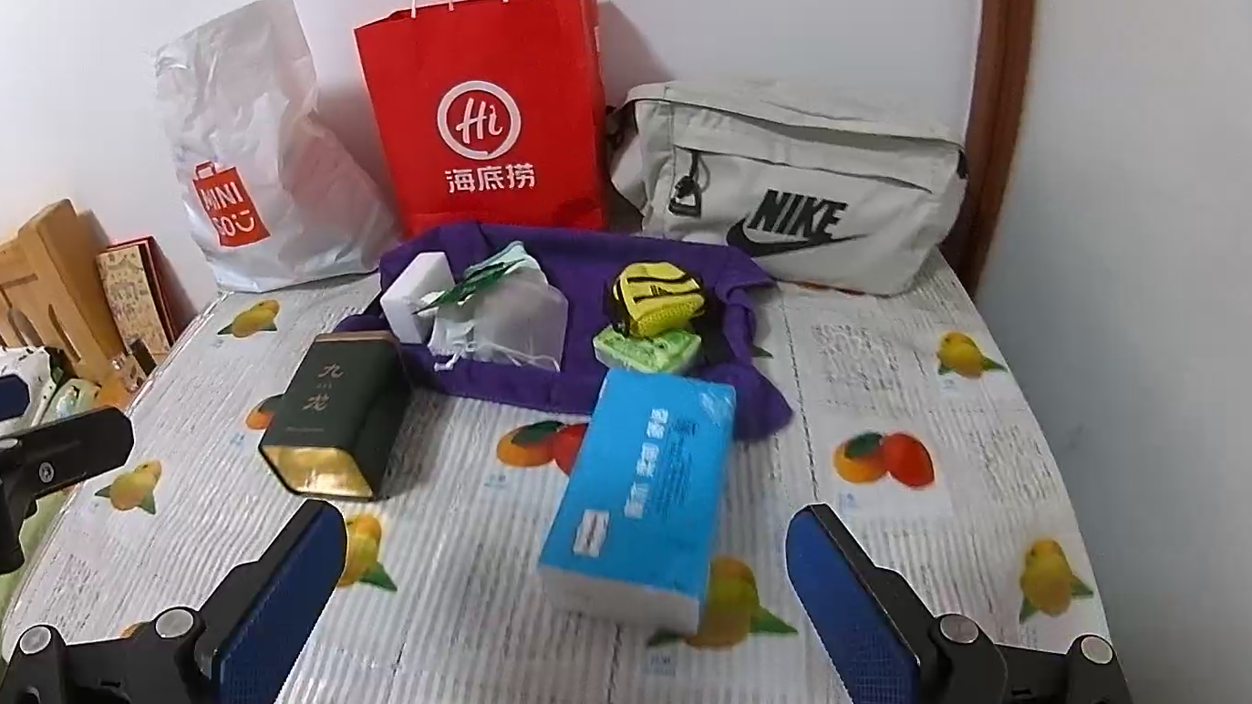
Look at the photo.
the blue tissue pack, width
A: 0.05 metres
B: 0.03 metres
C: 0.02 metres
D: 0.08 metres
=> D: 0.08 metres
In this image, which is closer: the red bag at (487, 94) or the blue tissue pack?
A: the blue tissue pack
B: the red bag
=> A: the blue tissue pack
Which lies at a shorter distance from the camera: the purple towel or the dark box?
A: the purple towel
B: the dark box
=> B: the dark box
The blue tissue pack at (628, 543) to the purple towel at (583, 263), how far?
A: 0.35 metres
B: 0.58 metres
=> A: 0.35 metres
